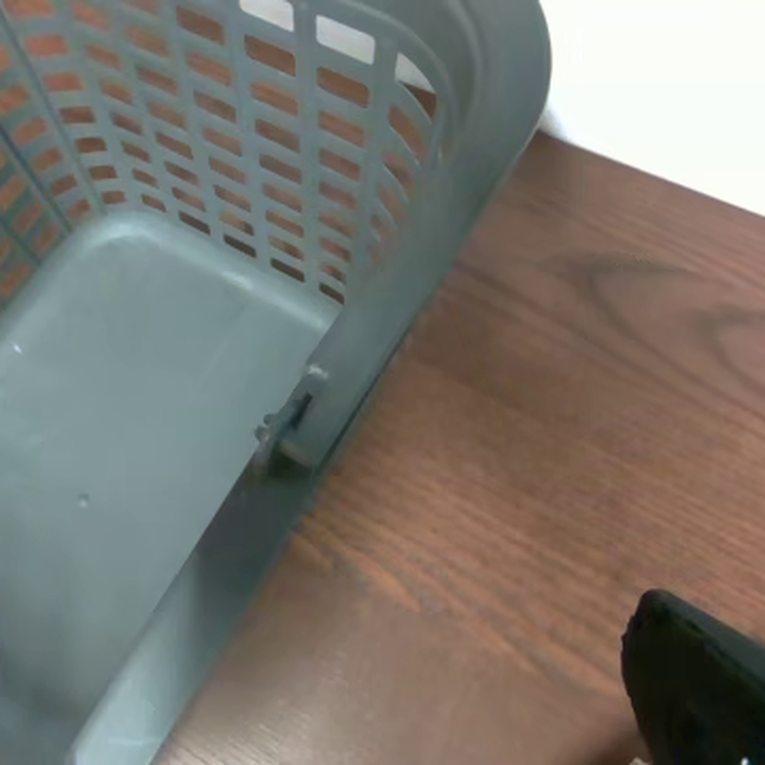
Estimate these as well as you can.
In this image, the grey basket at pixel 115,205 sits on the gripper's left.
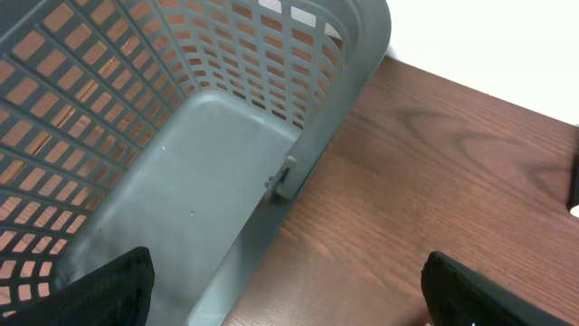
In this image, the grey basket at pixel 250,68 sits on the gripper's left.
